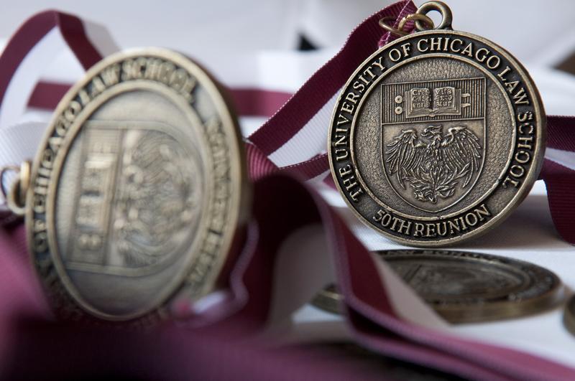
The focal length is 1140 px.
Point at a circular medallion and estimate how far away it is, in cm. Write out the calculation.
Position in the image: (136, 189)
Opposite edges: (99, 318), (172, 53)
Apparent span = sqrt((172 - 99)^2 + (318 - 53)^2) = 275 px
True span ≈ 6.5 cm
Depth = focal length * true span / apparent span = 1140 * 6.5 / 275 = 26.9 cm
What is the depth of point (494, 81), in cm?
34.6
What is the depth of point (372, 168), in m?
0.364
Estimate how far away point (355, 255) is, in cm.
27.5
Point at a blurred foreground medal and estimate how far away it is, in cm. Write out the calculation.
Position in the image: (468, 284)
Opposite edges: (325, 288), (560, 288)
Apparent span = 560 - 325 = 235 px
True span ≈ 6.1 cm
Depth = focal length * true span / apparent span = 1140 * 6.1 / 235 = 29.6 cm
